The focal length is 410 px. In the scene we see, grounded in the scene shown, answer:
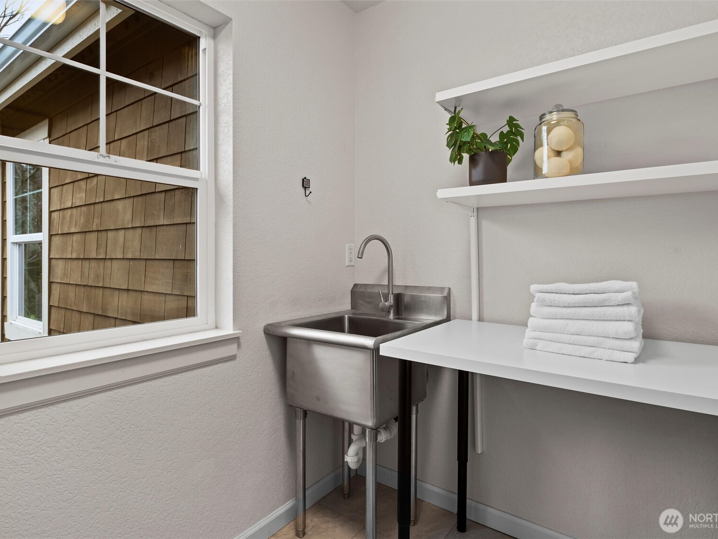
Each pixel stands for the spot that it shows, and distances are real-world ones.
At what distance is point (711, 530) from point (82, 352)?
6.58 ft

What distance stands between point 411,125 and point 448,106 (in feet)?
1.22

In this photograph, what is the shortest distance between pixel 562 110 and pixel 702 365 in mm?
827

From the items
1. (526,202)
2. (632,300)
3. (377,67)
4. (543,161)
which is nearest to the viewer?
(632,300)

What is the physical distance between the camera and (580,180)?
46.7 inches

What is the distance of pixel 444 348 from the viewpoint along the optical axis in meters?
1.21

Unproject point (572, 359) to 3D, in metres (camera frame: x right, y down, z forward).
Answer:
(0.58, 0.24, 1.10)

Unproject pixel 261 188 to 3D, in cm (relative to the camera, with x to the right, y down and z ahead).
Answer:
(-39, -32, 166)

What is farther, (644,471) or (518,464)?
(518,464)

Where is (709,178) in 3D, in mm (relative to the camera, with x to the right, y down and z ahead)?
(954, -246, 1096)

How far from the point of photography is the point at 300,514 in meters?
1.68

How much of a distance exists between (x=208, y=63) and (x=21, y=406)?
1.24 meters

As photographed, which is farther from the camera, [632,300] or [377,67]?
[377,67]

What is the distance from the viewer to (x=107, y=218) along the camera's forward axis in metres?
1.31

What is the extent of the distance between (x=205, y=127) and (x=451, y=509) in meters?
1.87

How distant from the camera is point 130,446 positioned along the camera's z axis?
1252mm

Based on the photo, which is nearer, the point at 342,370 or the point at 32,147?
the point at 32,147

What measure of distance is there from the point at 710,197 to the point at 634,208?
201 millimetres

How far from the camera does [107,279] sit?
51.6 inches

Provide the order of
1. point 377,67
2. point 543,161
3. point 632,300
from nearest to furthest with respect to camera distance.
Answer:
point 632,300, point 543,161, point 377,67

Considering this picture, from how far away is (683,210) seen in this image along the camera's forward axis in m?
1.32

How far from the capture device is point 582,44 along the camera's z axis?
4.86 feet

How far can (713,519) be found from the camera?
1279 mm
